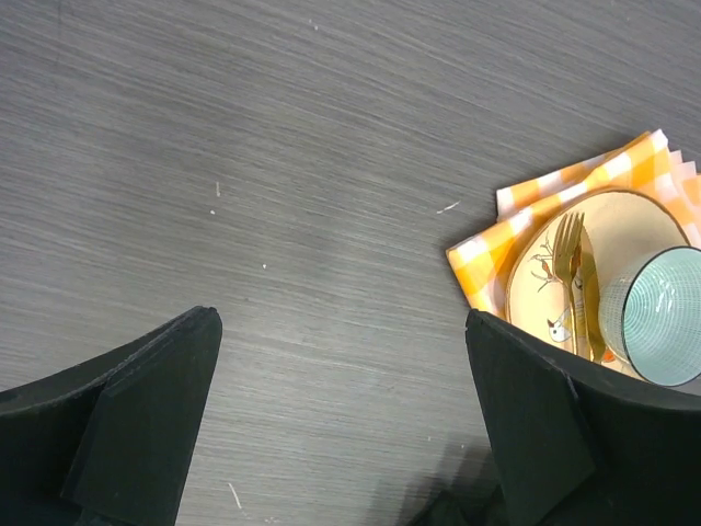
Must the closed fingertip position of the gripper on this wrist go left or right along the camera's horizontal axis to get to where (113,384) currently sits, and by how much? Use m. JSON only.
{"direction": "left", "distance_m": 0.042}

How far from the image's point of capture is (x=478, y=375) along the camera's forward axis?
0.452 ft

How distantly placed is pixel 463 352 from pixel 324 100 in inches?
9.53

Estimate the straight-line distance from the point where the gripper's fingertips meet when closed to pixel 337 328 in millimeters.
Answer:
205

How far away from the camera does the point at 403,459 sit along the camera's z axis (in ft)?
1.232

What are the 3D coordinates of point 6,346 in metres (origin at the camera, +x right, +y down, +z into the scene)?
(-0.242, 0.057, 0.297)

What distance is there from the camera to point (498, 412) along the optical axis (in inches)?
4.67

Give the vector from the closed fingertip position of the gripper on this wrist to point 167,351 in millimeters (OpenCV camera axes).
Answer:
(-42, 3, -44)

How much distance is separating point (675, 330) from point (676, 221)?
0.097 metres

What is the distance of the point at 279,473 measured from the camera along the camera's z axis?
35.1 cm

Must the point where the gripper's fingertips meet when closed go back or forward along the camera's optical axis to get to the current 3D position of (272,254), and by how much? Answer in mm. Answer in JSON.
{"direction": "forward", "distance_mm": 185}

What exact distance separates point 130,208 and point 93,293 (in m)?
0.066

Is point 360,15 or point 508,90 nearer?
point 360,15

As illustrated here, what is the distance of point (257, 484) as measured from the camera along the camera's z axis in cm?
34.7

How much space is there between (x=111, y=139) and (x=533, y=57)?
34.9 centimetres

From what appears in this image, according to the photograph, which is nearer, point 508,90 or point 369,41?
point 369,41

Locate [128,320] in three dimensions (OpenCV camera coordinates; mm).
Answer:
(-164, 40, 314)

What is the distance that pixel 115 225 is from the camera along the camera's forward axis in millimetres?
307

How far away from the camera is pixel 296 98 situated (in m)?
0.328

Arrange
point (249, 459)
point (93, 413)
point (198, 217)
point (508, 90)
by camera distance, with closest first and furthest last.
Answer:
point (93, 413) < point (198, 217) < point (249, 459) < point (508, 90)

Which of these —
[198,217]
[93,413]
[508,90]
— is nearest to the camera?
[93,413]

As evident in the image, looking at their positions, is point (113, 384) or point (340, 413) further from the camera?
point (340, 413)

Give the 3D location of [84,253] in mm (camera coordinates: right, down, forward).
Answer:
(-190, -8, 304)

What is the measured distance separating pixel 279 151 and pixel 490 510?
337 mm

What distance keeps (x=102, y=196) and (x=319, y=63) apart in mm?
188

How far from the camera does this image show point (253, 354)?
33.8cm

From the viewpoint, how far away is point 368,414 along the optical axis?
1.196 ft
